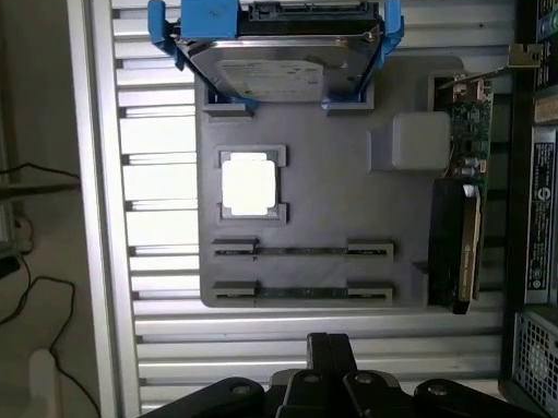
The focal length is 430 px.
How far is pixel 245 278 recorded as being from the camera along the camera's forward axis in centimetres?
36.5

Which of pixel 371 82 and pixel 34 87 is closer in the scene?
pixel 371 82

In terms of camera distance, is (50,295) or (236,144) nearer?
(236,144)

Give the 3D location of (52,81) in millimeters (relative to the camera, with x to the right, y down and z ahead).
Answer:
(-609, -345, 1180)

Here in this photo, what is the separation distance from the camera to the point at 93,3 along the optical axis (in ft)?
1.191

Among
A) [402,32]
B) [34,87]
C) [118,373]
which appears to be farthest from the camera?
[34,87]

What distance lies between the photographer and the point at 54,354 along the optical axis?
1.303 meters

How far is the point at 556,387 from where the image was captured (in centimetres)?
29.8

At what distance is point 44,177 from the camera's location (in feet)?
3.980

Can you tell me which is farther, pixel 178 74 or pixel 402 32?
pixel 178 74

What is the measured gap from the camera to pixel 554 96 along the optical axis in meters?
0.299

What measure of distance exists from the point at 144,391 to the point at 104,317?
0.254 feet

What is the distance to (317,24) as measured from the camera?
0.661 ft

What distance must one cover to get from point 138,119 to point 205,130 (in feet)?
0.200

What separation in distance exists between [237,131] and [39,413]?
1.359 m

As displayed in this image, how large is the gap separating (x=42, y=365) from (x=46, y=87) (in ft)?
2.662

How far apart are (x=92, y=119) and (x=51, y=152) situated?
96.1 cm

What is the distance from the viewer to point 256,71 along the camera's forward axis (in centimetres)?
25.1

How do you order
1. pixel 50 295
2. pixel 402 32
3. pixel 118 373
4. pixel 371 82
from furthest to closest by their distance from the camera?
pixel 50 295 > pixel 118 373 > pixel 371 82 > pixel 402 32

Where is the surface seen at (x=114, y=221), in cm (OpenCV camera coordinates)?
(-14.2, 1.1, 37.7)

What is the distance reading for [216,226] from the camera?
14.26 inches

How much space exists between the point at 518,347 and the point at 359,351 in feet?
0.433

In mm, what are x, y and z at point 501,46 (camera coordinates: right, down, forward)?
(182, -133, 343)
